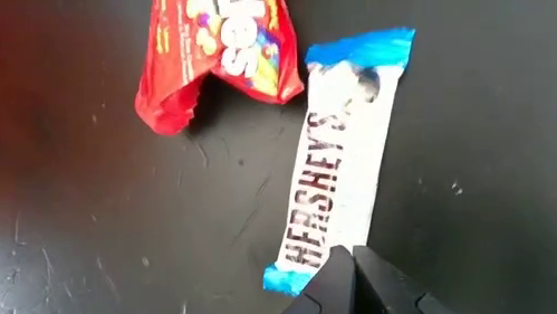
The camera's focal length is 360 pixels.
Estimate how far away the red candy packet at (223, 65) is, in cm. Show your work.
Physical size ≈ 5.0 cm
Endpoints: (144, 65), (296, 65)
Apparent size = 296 - 144 = 152 px
Distance = focal length · physical size / apparent size = 360 · 5.0 / 152 = 11.8 cm
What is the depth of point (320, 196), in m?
0.125
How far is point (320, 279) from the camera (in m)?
0.080
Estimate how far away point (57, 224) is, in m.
0.151
